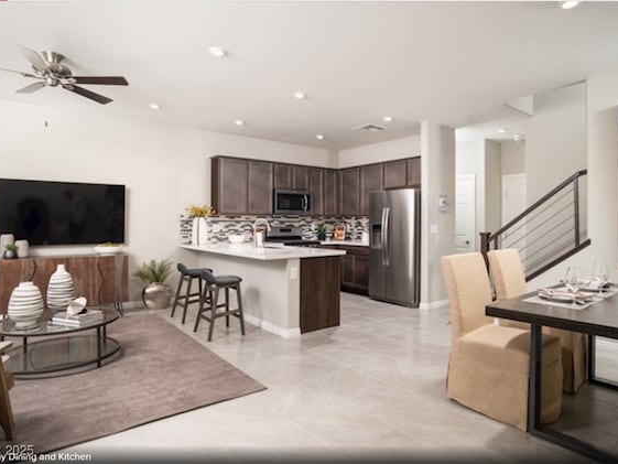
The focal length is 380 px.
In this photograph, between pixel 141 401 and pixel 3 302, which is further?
pixel 3 302

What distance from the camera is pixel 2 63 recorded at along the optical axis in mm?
3638

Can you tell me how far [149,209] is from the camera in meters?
5.80

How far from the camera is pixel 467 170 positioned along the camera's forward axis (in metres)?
7.35

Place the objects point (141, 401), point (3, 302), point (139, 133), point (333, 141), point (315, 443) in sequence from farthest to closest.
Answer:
1. point (333, 141)
2. point (139, 133)
3. point (3, 302)
4. point (141, 401)
5. point (315, 443)

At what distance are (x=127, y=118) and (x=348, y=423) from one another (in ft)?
16.8

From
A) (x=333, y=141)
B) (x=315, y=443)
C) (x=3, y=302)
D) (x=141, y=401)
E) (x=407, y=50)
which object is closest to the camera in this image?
(x=315, y=443)

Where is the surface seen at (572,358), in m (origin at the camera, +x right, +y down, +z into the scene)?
(1.89, 0.91, 2.65)

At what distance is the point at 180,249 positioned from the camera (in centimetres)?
607

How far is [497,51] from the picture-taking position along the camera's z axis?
314 cm

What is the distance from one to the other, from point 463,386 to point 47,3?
3.78 metres

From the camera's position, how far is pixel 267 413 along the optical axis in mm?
2473

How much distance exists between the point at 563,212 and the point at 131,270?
241 inches

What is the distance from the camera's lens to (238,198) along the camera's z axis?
20.4 feet

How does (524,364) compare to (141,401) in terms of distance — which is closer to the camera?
(524,364)

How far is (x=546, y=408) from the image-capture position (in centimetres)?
226

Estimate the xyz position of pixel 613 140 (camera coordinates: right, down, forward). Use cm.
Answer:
(291, -88, 351)

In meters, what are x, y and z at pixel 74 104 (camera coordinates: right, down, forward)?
(-2.96, -1.62, 4.94)

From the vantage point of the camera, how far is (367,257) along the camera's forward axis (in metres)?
6.40

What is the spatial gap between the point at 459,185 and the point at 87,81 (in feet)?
21.1

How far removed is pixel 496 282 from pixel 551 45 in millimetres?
1999

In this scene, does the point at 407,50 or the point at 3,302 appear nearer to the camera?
the point at 407,50

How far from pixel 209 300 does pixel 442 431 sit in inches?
123
